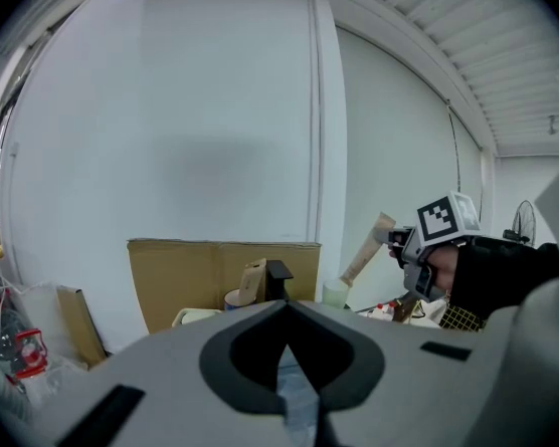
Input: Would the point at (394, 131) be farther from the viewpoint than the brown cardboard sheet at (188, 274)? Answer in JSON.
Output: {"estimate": true}
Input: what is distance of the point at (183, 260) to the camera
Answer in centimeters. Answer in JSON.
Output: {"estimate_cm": 39.7}
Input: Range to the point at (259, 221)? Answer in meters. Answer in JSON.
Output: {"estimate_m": 0.459}
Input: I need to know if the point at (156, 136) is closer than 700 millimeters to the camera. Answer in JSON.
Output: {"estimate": true}
